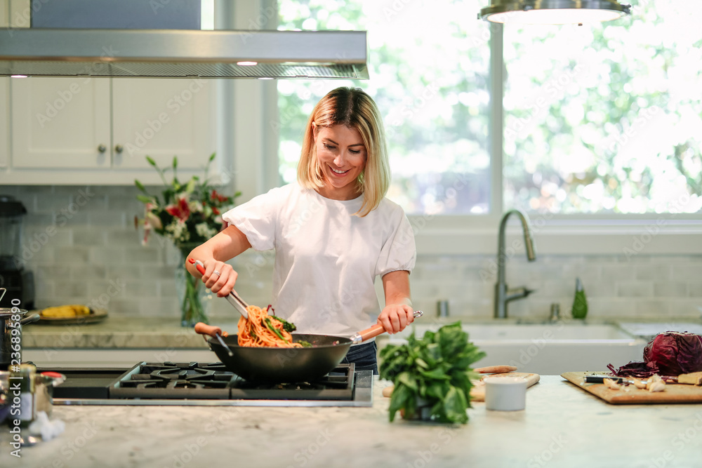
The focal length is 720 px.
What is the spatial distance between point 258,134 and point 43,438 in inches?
85.6

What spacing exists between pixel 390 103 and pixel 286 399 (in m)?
2.15

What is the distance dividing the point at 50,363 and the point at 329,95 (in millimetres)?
1664

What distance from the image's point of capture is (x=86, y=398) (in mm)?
1665

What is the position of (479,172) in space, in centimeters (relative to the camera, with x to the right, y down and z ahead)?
(63, -30, 354)

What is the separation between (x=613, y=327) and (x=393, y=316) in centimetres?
175

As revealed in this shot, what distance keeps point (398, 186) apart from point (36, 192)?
175cm

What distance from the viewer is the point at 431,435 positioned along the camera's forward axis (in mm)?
1429

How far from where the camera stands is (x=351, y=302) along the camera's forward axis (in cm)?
221

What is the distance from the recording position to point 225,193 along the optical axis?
3379mm

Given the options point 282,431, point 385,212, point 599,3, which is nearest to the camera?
point 282,431

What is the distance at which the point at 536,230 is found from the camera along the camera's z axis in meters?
3.47

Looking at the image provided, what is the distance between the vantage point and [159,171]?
311cm

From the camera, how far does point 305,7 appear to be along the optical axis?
11.5 feet

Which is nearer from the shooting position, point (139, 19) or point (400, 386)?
point (400, 386)

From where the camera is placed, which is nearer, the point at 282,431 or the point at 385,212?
the point at 282,431

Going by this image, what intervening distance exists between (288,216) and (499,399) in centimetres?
94

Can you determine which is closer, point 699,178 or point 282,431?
point 282,431

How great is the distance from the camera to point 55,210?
3490mm

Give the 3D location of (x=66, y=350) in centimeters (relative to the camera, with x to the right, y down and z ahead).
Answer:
(-117, 48, 296)

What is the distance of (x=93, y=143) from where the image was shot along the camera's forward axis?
3.12 m

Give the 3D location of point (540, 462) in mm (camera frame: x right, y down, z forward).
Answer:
(341, 410, 1295)

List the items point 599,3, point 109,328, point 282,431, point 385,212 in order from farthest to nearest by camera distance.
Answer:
1. point 109,328
2. point 385,212
3. point 599,3
4. point 282,431
